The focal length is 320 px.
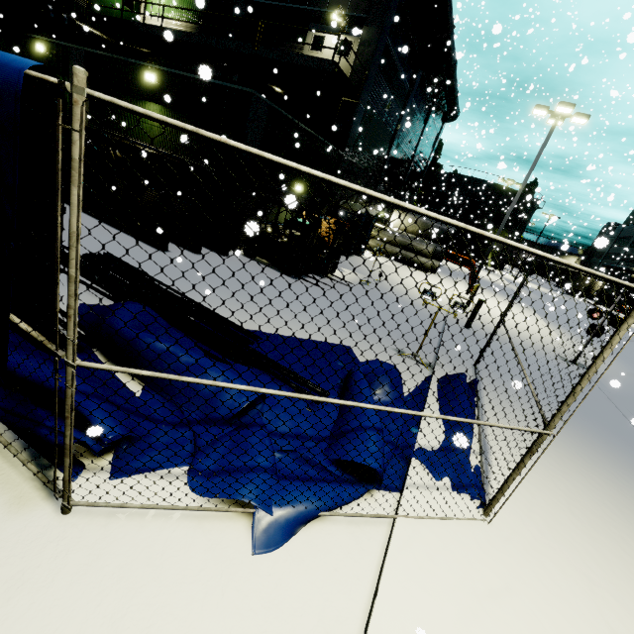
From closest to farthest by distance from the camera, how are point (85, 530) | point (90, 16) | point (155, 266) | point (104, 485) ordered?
1. point (85, 530)
2. point (104, 485)
3. point (155, 266)
4. point (90, 16)

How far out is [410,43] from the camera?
19047mm

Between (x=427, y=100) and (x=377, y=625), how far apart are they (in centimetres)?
3334

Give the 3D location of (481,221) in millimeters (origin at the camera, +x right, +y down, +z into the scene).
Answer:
(26861, -15568, 51625)

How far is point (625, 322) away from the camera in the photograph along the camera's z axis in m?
2.92

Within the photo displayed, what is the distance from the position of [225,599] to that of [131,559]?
0.81 meters

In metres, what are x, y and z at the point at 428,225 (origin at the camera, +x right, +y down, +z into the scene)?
(9.82, -8.07, 27.92)

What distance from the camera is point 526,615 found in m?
2.93

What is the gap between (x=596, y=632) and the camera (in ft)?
9.80

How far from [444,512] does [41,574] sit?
3.69 m

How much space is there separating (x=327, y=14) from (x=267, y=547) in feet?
70.6

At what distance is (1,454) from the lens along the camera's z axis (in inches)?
116

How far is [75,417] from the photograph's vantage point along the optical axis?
11.3 feet

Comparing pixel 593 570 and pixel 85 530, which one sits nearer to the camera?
pixel 85 530

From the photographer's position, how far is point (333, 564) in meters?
2.96

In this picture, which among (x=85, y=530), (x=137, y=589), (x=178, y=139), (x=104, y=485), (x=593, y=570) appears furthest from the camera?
(x=178, y=139)

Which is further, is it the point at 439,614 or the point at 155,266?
the point at 155,266

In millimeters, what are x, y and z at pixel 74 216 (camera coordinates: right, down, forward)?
(-1340, -556, 1754)

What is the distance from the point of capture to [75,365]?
6.81ft

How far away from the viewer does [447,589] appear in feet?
9.59

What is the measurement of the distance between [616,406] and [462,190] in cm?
5125

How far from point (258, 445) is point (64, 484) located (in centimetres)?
173

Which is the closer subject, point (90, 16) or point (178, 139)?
point (178, 139)
